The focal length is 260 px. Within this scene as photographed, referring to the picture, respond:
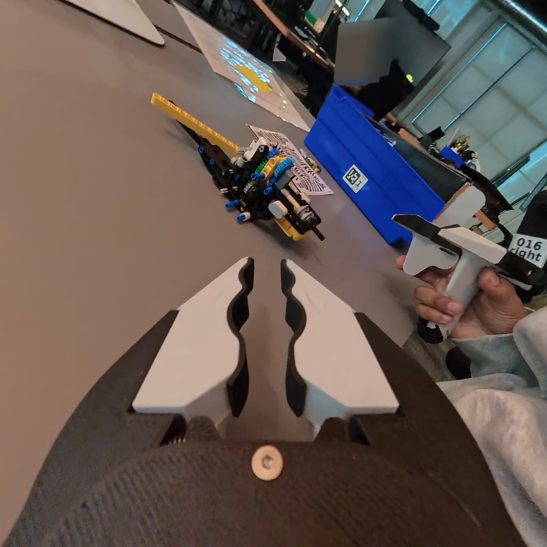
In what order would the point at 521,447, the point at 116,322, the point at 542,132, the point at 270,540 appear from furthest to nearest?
the point at 542,132, the point at 521,447, the point at 116,322, the point at 270,540

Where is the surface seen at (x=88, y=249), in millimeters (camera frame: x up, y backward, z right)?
(13, -151, -108)

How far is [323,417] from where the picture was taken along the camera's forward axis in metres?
0.068

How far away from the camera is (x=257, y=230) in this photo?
0.261 meters

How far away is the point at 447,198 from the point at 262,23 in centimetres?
237.1

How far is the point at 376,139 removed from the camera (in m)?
0.437

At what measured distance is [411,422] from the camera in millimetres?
60

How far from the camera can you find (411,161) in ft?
1.524

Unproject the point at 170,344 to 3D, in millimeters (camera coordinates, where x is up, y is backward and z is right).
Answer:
(-22, -80, -32)

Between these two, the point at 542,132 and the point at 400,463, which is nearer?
the point at 400,463

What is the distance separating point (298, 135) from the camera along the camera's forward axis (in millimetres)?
544

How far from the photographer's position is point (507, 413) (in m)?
0.188

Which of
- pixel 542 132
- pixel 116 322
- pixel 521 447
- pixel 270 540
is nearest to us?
pixel 270 540

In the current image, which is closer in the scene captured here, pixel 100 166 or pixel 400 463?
pixel 400 463

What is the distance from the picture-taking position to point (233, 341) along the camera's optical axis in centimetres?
8.1

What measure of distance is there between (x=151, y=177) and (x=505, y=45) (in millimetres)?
7799

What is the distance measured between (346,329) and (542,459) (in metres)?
0.186

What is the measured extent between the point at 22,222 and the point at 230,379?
15.2cm

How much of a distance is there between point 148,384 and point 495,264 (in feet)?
0.942

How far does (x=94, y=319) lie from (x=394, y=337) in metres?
0.288

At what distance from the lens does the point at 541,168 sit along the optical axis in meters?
5.088

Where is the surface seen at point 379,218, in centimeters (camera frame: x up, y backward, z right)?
(9.6, -46.9, 18.8)

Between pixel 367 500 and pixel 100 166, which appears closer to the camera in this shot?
pixel 367 500
